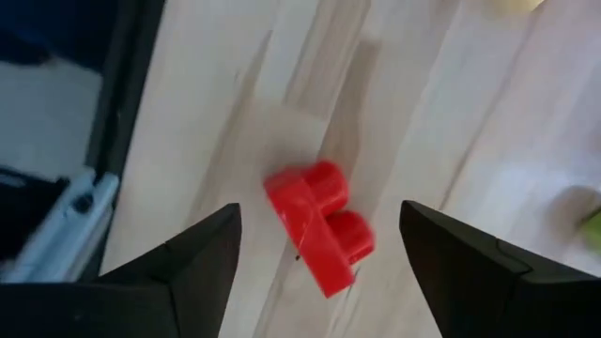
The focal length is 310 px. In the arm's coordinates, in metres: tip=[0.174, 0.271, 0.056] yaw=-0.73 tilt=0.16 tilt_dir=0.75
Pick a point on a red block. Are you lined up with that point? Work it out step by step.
Red block: at (319, 228)
Where the gripper would land: (320, 190)
Error right in the picture ≈ 0.000 m
Error up in the picture ≈ -0.016 m
Picture right, in the arm's axes = (cos(yaw), sin(yaw)) = (cos(-0.73), sin(-0.73)) = (0.745, -0.667)
Picture up, in the arm's axes = (-sin(yaw), cos(yaw)) = (0.667, 0.745)
Move = error right · picture right + error up · picture up = 0.000 · (0.745, -0.667) + (-0.016) · (0.667, 0.745) = (-0.011, -0.012) m
New position = tip + move = (0.174, 0.271) + (-0.011, -0.012) = (0.163, 0.259) m
Length of the move = √((-0.011)² + (-0.012)²) = 0.016 m
Lined up (within 0.02 m)? 0.016 < 0.02, so yes
